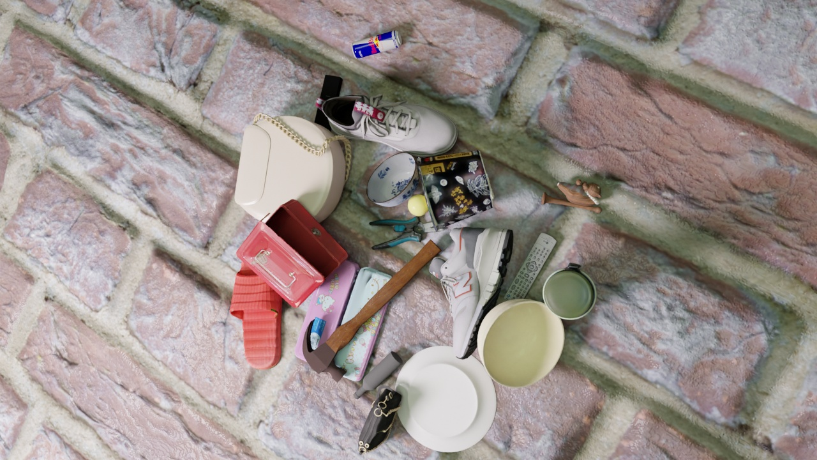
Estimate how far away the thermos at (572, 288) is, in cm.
90.0
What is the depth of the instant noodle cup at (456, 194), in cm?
102.3
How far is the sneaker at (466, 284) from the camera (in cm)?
103.2
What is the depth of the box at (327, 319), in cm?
111.8
